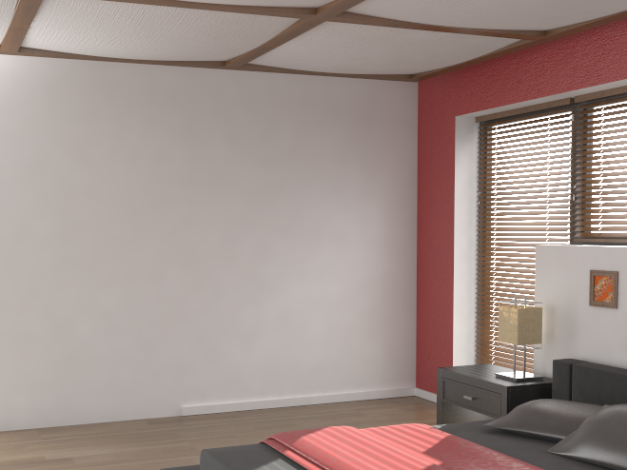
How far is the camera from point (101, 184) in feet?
18.3

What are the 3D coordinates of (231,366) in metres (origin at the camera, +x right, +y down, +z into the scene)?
(-0.59, 0.94, 5.98)

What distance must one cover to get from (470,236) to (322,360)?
1.41 m

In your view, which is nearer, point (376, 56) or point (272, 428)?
point (376, 56)

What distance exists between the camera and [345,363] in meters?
6.36

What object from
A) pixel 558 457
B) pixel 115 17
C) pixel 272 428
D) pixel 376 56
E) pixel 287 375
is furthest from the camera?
pixel 287 375

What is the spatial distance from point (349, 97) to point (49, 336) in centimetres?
277

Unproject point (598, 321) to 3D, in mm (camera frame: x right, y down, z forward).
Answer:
(1566, 477, 4733)

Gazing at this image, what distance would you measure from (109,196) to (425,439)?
9.28 feet

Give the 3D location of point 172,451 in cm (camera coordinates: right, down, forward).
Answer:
(-83, 127, 486)

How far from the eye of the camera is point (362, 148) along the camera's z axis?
6.41 metres

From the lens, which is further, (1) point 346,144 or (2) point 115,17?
(1) point 346,144

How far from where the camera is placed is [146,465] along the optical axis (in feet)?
14.9

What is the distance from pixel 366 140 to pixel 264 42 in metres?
1.74

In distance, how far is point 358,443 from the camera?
368 centimetres

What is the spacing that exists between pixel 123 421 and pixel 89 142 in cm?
190

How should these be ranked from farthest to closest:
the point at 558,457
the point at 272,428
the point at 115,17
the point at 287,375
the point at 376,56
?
1. the point at 287,375
2. the point at 272,428
3. the point at 376,56
4. the point at 115,17
5. the point at 558,457

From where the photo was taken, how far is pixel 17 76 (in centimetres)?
536

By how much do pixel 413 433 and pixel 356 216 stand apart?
2.65 metres

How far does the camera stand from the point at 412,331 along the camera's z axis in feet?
21.7

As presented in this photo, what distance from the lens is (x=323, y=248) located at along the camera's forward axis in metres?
6.28

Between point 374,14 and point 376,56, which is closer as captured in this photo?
point 374,14

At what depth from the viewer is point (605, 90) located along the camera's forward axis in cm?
507
